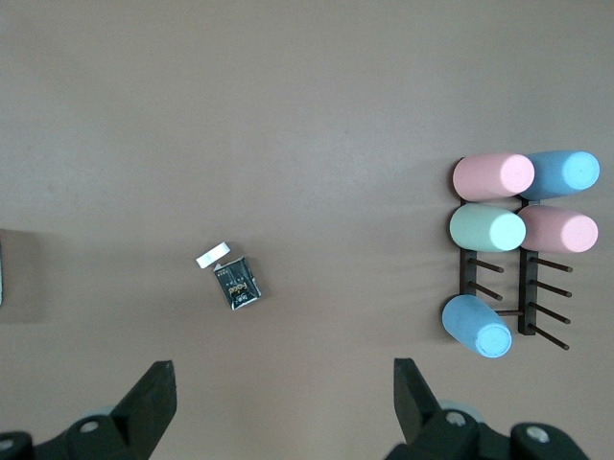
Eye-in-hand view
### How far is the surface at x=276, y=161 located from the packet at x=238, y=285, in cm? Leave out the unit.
21.3

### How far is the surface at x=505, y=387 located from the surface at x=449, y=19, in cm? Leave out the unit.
64.2

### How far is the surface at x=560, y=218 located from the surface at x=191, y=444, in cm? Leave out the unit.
71.1

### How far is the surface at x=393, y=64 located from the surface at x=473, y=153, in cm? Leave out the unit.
19.9

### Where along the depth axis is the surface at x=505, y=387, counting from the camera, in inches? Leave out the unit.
26.0

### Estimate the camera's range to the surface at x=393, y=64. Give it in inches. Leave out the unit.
23.8

